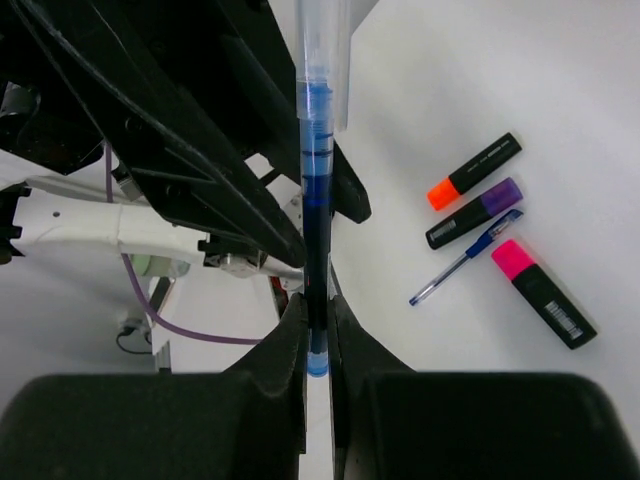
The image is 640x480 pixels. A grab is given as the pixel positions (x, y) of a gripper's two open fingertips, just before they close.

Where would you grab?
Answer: [[519, 308], [565, 273]]

